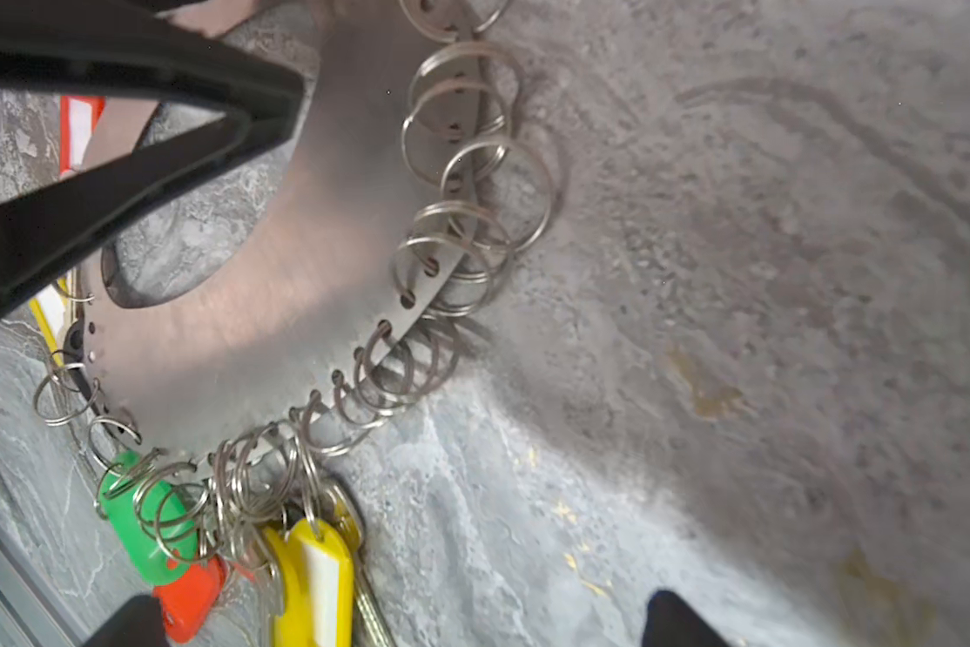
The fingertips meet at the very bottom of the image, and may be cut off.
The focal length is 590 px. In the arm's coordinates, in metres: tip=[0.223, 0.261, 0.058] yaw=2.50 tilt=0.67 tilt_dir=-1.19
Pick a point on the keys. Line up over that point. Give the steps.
Keys: at (320, 594)
Spot straight below the gripper: (510, 500)
Offset right in the image ≈ -0.052 m
Offset up in the image ≈ -0.037 m
Image right, in the arm's axes = (cos(yaw), sin(yaw)) = (cos(2.50), sin(2.50)) = (-0.801, 0.598)
Image up, in the arm's axes = (-sin(yaw), cos(yaw)) = (-0.598, -0.801)
Move = offset right × image right + offset up × image up = -0.052 × (-0.801, 0.598) + (-0.037) × (-0.598, -0.801) = (0.064, -0.001) m
New position = tip + move = (0.223, 0.261) + (0.064, -0.001) = (0.287, 0.260) m
Distance to move = √(0.064² + (-0.001)²) = 0.064 m
Already lined up (within 0.02 m)? 0.064 ≥ 0.02, so no
